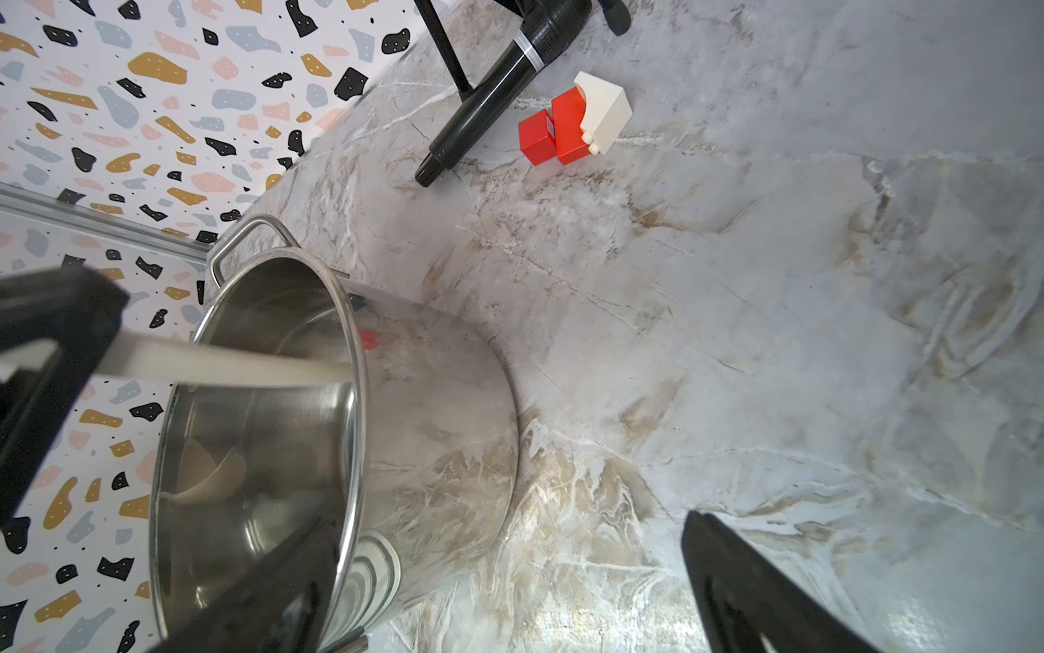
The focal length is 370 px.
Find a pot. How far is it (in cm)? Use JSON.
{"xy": [397, 445], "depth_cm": 19.2}
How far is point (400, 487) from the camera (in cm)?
19.2
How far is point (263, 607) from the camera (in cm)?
6.7
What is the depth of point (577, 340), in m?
0.30
